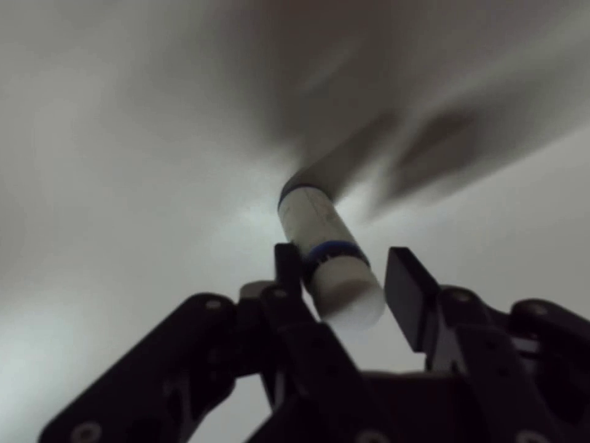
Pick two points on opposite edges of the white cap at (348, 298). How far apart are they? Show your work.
Actual span ≈ 2.4 cm
Edge pixels: (327, 260), (365, 328)
Apparent span = √((365 - 327)² + (328 - 260)²) = 78 px
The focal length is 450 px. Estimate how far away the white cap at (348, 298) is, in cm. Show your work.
Distance from the camera = focal length × actual span / apparent span = 450 × 2.4 / 78 = 13.8 cm
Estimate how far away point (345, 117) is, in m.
0.19
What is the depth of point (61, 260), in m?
0.24
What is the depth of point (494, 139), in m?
0.19
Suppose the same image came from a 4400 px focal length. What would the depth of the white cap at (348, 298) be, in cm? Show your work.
Distance from the camera = focal length × actual span / apparent span = 4400 × 2.4 / 78 = 135.4 cm
